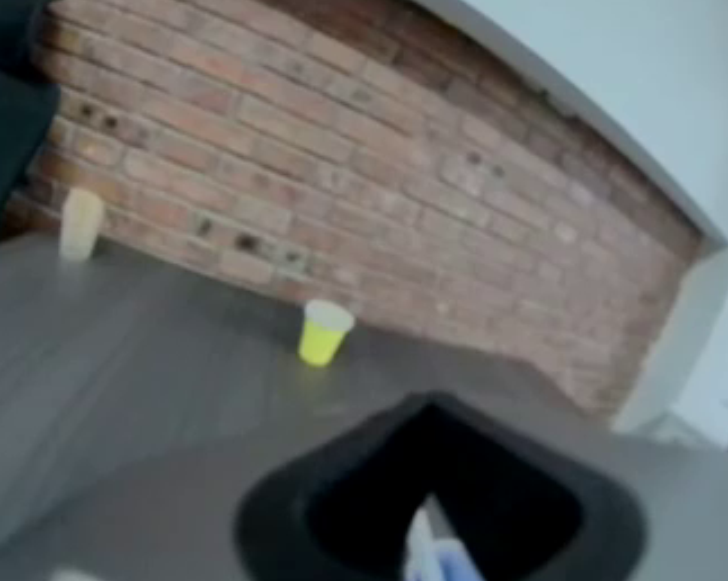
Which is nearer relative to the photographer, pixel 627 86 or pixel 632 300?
pixel 627 86

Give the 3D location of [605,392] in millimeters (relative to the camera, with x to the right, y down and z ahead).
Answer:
(860, 413, 1064)

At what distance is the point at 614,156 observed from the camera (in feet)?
2.375

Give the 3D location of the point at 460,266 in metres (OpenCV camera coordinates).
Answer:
(0.218, -0.051, 0.751)

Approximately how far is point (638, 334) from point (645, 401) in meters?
0.299

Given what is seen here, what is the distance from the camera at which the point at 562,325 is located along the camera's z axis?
888mm

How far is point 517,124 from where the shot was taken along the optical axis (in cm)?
65.1

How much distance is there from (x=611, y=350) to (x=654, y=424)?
14.39 inches

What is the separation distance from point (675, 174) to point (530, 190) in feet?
1.408

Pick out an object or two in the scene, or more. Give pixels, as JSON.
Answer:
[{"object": "pale cup", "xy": [80, 221]}]

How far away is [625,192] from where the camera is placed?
77.2 centimetres

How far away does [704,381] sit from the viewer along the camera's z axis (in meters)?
0.944

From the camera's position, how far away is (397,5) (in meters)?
0.518

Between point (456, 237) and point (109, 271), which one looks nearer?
point (109, 271)

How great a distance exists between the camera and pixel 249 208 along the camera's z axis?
2.050ft

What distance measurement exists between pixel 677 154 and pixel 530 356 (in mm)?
697

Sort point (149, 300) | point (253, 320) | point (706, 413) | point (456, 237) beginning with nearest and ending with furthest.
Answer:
point (149, 300) < point (253, 320) < point (456, 237) < point (706, 413)

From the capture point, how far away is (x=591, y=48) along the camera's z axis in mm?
482
